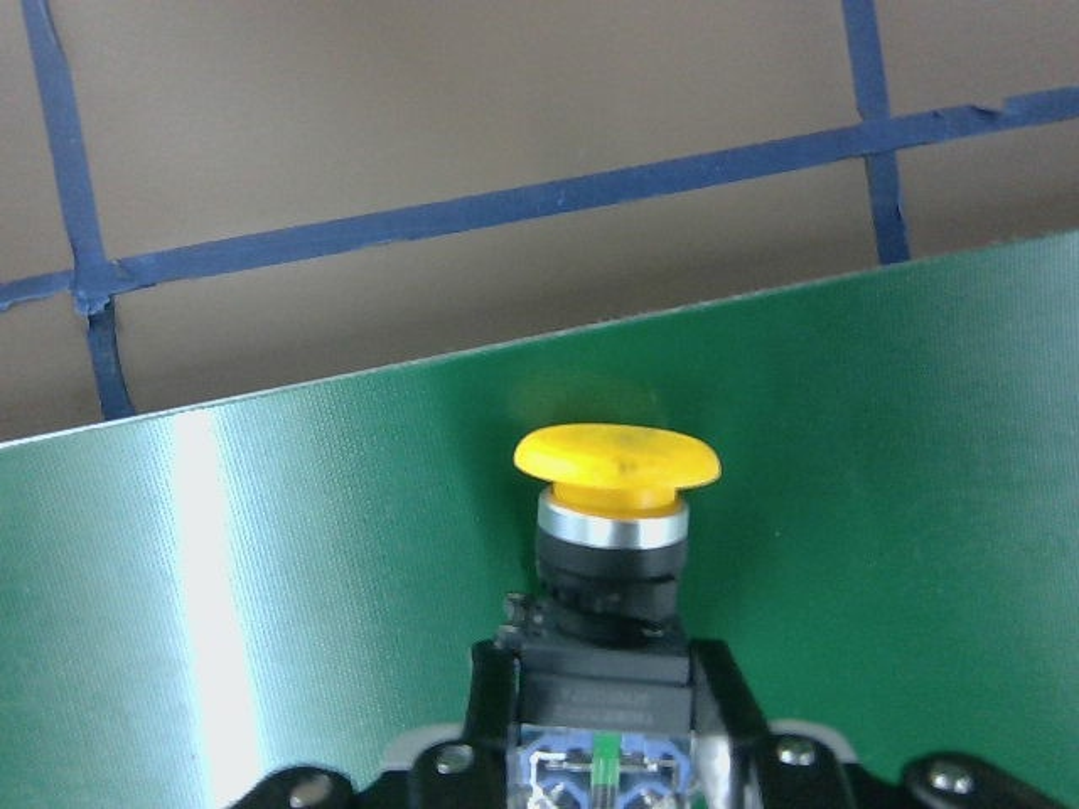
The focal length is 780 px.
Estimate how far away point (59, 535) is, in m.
0.17
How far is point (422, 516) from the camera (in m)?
0.18
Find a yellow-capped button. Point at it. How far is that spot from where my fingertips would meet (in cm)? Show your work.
Where the fingertips would meet: pixel (600, 686), depth ≈ 16.0 cm
Yellow-capped button: pixel (609, 471), depth ≈ 15.2 cm
Ahead = object depth - fingertip depth = 15.2 - 16.0 = -0.8 cm
Right of the fingertips ≈ 0.1 cm
Down from the fingertips ≈ -4.5 cm
Total distance = sqrt(ahead^2 + right^2 + down^2) = sqrt((-0.8)^2 + 0.1^2 + (-4.5)^2) = 4.6 cm
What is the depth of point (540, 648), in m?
0.15
